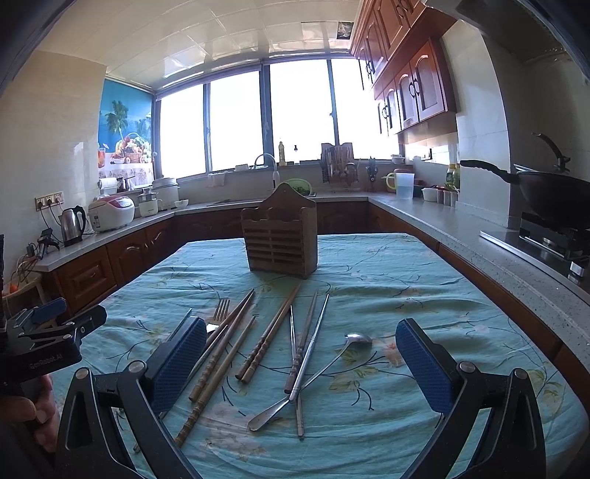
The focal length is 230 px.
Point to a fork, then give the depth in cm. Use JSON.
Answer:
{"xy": [219, 313], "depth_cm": 34.0}

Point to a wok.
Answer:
(553, 195)

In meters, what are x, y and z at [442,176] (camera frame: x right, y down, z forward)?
(0.977, -0.519, 1.265)

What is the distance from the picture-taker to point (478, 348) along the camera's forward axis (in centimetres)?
19.6

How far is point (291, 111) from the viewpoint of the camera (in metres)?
1.899

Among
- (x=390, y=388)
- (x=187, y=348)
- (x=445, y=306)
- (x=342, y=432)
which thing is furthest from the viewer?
(x=445, y=306)

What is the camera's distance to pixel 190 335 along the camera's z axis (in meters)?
0.086

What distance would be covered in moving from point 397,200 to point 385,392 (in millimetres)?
1196

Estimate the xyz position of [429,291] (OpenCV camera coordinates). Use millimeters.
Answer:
(224, 67, 343)

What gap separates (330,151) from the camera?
1.662 meters

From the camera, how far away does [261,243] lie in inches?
18.41

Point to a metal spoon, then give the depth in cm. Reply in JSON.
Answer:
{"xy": [313, 376], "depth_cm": 20.9}

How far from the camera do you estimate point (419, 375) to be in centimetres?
7.6

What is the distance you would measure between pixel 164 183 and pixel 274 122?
1.192 metres

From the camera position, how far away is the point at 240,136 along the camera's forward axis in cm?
202.2

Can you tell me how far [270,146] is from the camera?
2017 millimetres

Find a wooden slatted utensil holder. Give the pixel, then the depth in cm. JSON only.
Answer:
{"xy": [280, 235], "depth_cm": 44.1}

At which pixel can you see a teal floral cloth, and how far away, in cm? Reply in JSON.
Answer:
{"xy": [387, 294], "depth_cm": 35.5}

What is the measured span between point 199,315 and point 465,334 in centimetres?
39.6

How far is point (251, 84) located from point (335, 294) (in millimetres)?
2369

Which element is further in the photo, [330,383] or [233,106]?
[233,106]

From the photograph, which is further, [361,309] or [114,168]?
[114,168]
